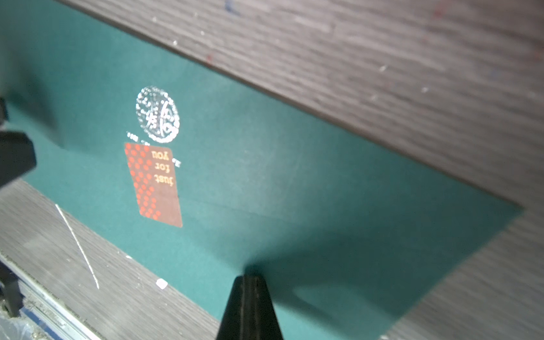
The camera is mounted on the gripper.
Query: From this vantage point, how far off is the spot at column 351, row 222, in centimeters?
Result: 7.1 centimeters
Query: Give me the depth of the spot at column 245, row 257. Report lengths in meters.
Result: 0.092 meters
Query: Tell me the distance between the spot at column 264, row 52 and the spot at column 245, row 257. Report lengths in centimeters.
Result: 7.3 centimeters
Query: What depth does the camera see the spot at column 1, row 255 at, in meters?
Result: 0.200 meters
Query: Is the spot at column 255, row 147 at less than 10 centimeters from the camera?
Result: yes
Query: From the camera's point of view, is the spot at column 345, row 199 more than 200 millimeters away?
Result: no
